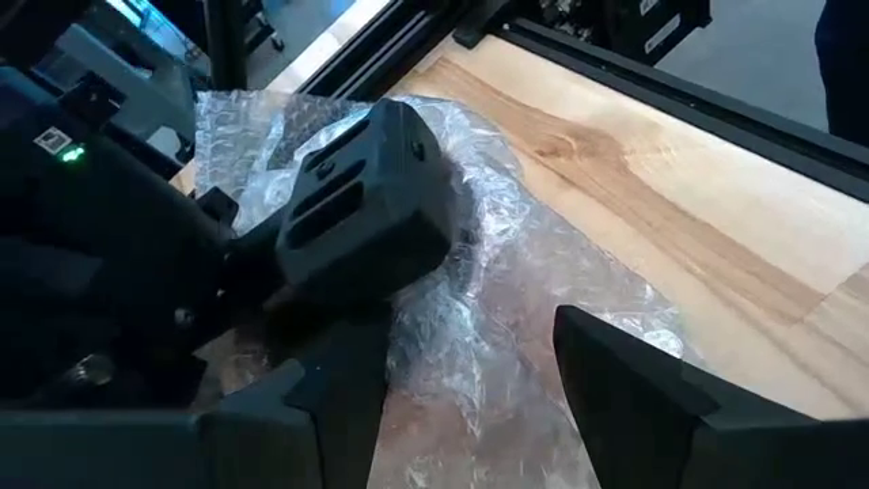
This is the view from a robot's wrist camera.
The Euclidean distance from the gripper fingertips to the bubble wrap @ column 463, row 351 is 0.7 centimeters.
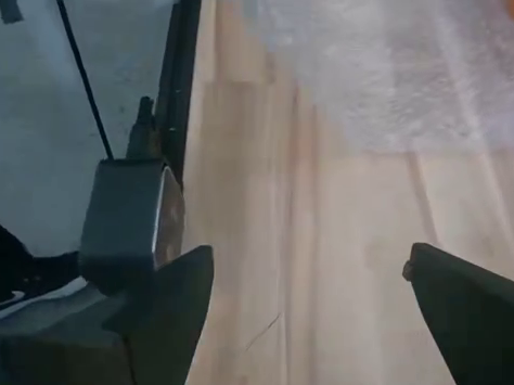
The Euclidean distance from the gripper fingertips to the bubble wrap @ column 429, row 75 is 20.7 centimeters.
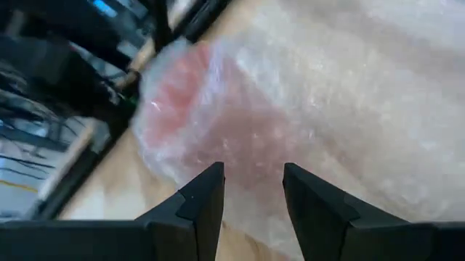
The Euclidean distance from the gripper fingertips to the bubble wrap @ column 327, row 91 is 17.1 centimeters.
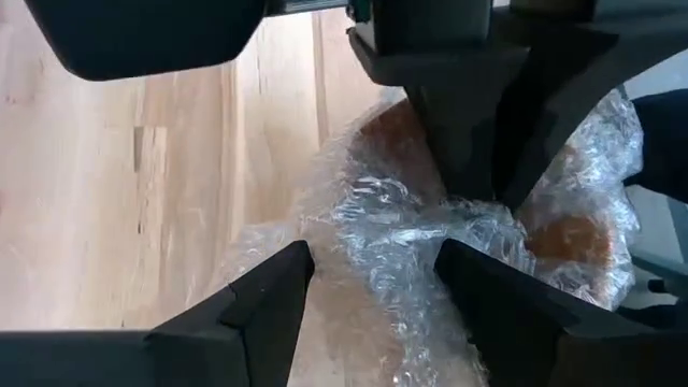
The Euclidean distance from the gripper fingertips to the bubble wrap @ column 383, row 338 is 2.4 centimeters.
